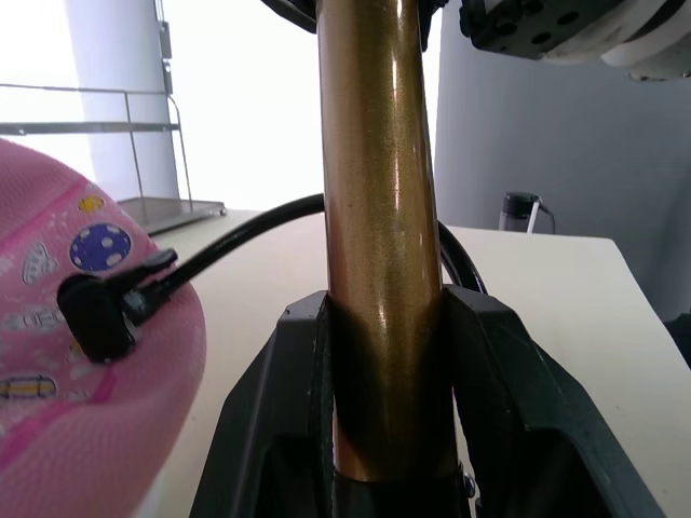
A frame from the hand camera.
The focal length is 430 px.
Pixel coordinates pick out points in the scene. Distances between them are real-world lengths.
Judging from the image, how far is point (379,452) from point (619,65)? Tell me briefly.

As the crow flies, point (379,452) to point (619,65) is 17.9 cm.

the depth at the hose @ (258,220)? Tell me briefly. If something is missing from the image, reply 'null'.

Measured from the camera, the hose @ (258,220) is 16.1 cm away.

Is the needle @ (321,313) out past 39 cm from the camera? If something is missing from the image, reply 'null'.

null

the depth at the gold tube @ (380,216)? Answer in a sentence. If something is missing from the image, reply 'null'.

Along the camera's viewing axis, the gold tube @ (380,216) is 9.0 cm out.

